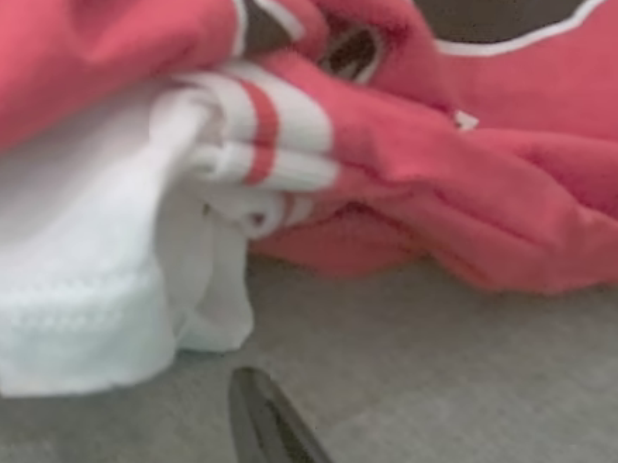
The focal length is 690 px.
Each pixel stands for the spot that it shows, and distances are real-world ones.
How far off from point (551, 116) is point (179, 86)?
3.42 inches

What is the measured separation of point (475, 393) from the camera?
0.139 metres

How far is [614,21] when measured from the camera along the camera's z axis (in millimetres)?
171

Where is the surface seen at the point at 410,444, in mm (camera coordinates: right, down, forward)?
(18, 37, 127)

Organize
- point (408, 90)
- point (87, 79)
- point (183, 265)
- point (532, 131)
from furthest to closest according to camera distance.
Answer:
point (532, 131) > point (408, 90) > point (183, 265) > point (87, 79)

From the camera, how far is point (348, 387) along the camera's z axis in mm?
133

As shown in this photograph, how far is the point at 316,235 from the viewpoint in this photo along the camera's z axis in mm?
138

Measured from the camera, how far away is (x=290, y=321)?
0.142 metres

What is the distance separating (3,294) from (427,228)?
0.070 metres

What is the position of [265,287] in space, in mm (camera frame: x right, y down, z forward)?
(-9, 12, 147)

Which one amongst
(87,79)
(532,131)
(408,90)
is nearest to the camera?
(87,79)

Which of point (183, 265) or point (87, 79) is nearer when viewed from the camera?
point (87, 79)

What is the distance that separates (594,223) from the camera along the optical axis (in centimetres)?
13.9

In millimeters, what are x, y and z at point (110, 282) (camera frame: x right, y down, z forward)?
(-26, 6, 90)

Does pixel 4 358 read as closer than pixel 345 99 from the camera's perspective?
Yes

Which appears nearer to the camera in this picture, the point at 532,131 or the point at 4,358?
the point at 4,358

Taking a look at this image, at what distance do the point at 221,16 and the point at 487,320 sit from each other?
3.39 inches

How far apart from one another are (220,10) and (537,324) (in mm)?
94

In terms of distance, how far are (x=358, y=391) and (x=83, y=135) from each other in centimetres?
7.0

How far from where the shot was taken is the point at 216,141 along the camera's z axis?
0.327 feet

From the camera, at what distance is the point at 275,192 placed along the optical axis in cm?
11.6

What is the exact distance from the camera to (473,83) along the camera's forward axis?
0.160m
